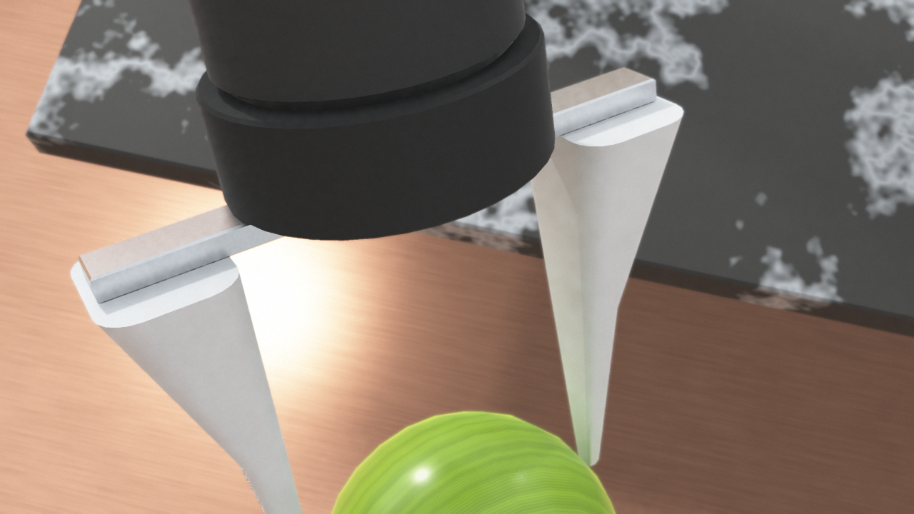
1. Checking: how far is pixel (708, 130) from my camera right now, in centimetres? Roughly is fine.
67 centimeters
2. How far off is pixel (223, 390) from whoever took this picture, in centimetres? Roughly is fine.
22 centimeters
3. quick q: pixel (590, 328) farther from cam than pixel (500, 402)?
no
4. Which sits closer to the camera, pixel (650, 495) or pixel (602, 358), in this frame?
pixel (602, 358)
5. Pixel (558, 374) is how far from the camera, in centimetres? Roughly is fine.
124 centimeters
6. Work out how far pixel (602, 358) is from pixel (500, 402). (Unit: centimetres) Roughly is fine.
96 centimeters
